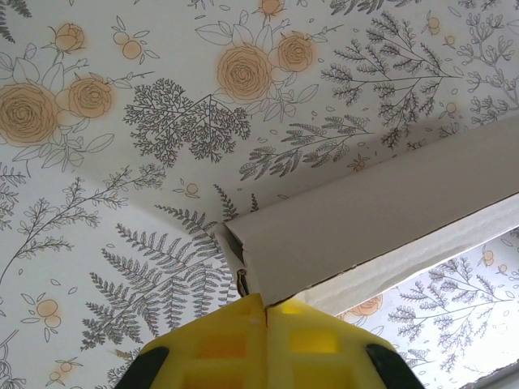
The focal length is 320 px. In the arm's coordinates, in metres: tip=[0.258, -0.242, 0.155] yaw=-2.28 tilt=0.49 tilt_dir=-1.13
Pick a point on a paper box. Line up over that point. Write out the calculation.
Paper box: at (312, 251)
Where the gripper would land: (226, 240)
Error right in the image: about 0.016 m
Error up in the image: about 0.015 m, after correcting for the viewing angle (in raw pixels, the point is below the landing spot)
Image right, in the arm's axes = (cos(yaw), sin(yaw)) = (cos(-2.28), sin(-2.28)) = (-0.651, -0.759)
Image up, in the arm's axes = (-sin(yaw), cos(yaw)) = (0.759, -0.651)
Move = error right * image right + error up * image up = 0.016 * (-0.651, -0.759) + 0.015 * (0.759, -0.651) = (0.001, -0.022) m
Target = tip + move = (0.258, -0.242) + (0.001, -0.022) = (0.259, -0.264) m
Distance to move = sqrt(0.001^2 + (-0.022)^2) = 0.022 m
Lined up before moving (within 0.02 m)? 0.022 >= 0.02, so no
